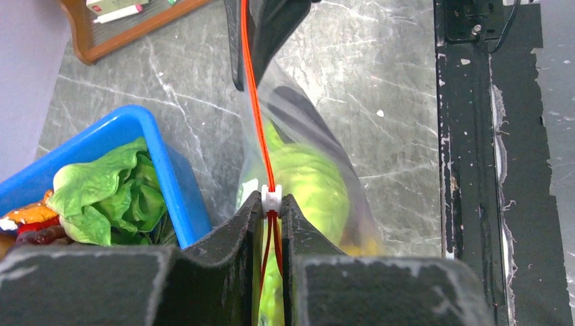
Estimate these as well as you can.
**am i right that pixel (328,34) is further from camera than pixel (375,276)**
yes

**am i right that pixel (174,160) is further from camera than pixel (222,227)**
yes

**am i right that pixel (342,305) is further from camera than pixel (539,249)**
no

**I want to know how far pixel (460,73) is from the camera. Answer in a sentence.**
It's 388 mm away.

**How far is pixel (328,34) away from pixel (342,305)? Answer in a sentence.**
The distance is about 479 mm.

